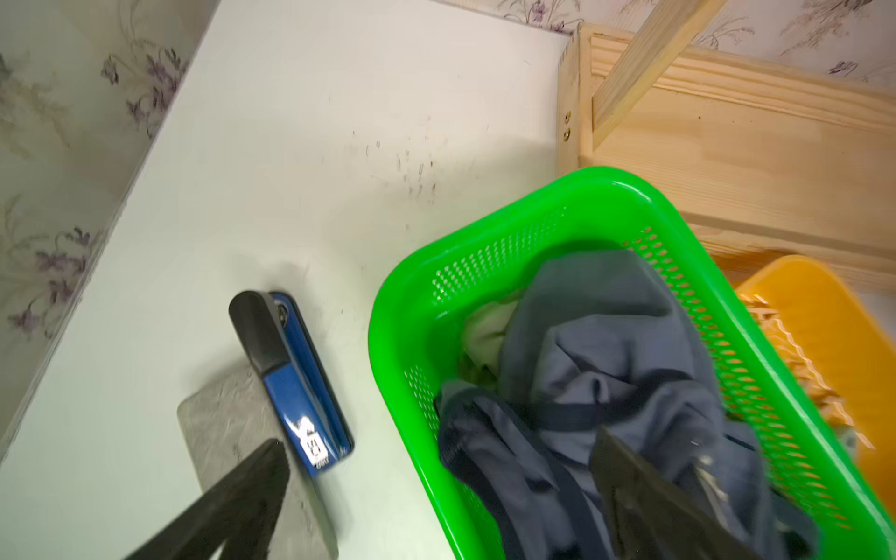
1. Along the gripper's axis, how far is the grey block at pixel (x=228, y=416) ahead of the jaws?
0.108 metres in the pointing direction.
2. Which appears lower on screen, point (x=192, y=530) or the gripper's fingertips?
Point (x=192, y=530) is lower in the image.
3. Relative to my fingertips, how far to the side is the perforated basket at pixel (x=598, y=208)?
Just about 0.136 metres to the right.
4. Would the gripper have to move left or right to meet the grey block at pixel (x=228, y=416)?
Hmm, left.
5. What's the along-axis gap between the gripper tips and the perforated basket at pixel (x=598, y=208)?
0.207 metres forward.
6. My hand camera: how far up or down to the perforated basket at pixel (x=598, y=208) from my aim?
I'd say 0.014 metres up.
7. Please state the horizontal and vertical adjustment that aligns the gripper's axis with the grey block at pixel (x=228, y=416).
It's 0.165 metres to the left and 0.111 metres down.
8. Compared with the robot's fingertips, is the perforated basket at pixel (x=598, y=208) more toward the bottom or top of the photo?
The perforated basket at pixel (x=598, y=208) is closer to the top edge than the robot's fingertips.
